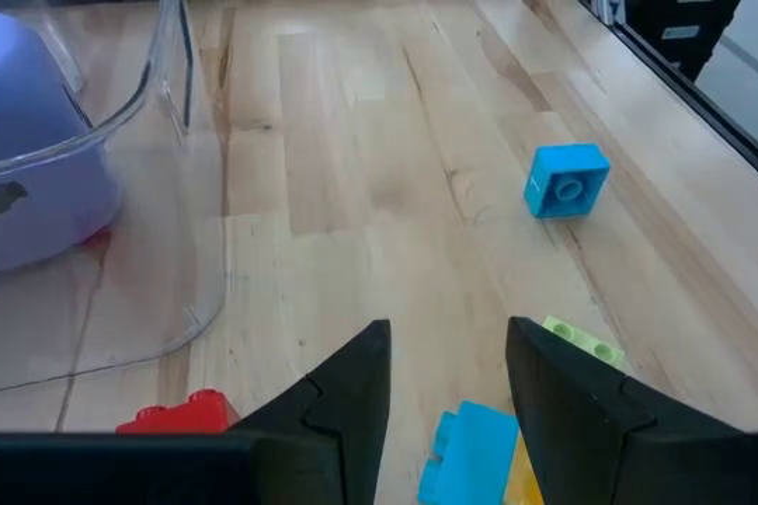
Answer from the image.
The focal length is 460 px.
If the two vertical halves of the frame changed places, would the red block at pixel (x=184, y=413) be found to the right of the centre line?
Yes.
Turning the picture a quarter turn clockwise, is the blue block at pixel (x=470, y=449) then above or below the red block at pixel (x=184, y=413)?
Below.
